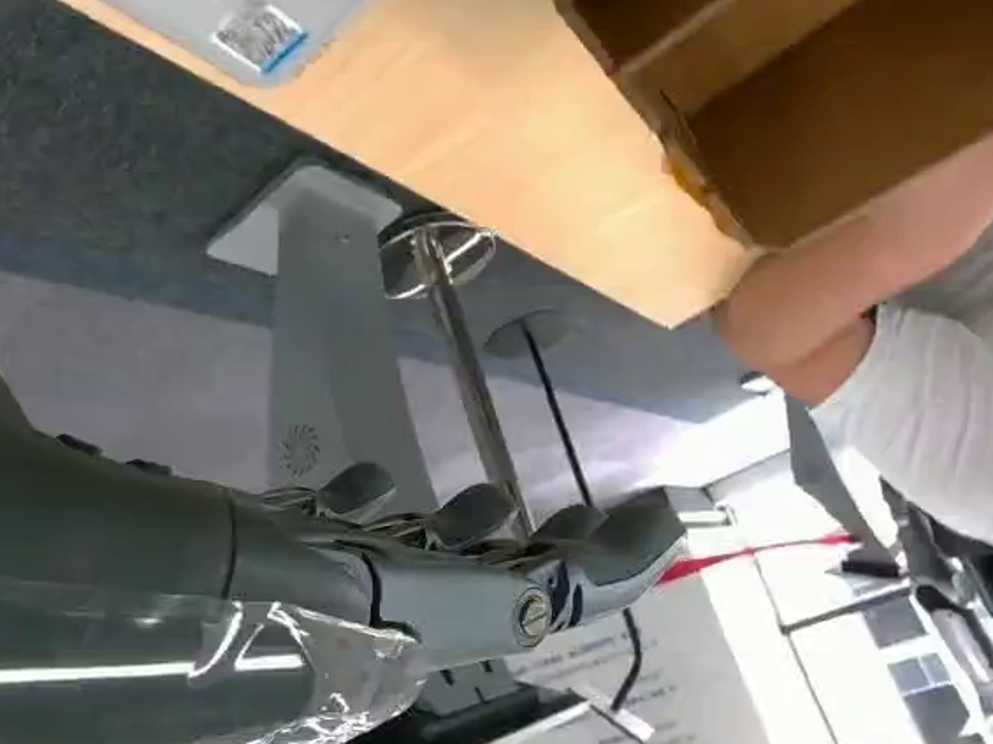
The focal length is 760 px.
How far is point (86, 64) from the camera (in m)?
1.129
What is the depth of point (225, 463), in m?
2.750
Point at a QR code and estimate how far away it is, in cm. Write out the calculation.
Position in the image: (262, 36)
Edges: (237, 13), (284, 60)
Span in the image = sqrt((284 - 237)**2 + (60 - 13)**2) = 66 px
True span ~ 2.1 cm
Distance = focal length * true span / span in the image = 760 * 2.1 / 66 = 24.2 cm
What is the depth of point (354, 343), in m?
1.426
